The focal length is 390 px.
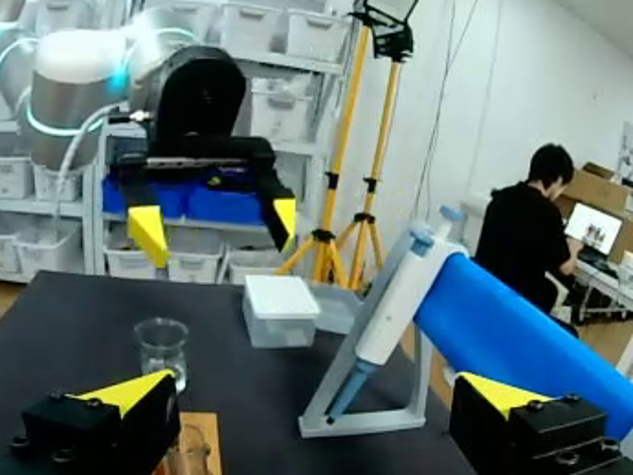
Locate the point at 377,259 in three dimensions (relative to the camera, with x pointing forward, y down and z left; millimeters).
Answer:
(2276, 129, -358)

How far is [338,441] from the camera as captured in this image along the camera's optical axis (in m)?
0.419

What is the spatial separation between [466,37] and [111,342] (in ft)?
9.261

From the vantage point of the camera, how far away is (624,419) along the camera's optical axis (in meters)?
0.126

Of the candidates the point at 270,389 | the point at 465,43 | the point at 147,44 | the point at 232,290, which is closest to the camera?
the point at 147,44

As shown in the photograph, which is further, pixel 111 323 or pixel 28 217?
pixel 28 217

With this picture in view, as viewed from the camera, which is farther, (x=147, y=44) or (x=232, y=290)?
(x=232, y=290)

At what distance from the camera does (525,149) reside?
2791 millimetres

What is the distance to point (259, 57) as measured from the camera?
166.8cm

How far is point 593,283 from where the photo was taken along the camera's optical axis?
1.410 m

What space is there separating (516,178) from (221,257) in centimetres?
237.2

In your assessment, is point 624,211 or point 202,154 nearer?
point 202,154

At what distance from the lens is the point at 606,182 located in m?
2.745

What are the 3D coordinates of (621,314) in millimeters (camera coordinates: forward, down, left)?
(2760, 714, -2862)

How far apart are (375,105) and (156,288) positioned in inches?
80.57

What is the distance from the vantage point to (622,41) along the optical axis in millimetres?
2542

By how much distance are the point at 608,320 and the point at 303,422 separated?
355.6 cm

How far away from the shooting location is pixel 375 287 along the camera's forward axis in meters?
0.379

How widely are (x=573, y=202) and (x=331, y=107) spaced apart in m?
2.173

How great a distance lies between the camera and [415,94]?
2427 millimetres

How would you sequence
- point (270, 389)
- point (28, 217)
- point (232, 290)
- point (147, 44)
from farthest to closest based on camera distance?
point (28, 217) → point (232, 290) → point (270, 389) → point (147, 44)

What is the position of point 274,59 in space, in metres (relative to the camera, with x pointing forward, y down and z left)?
(1.683, -0.837, 0.199)

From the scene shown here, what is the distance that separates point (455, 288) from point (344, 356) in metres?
0.164
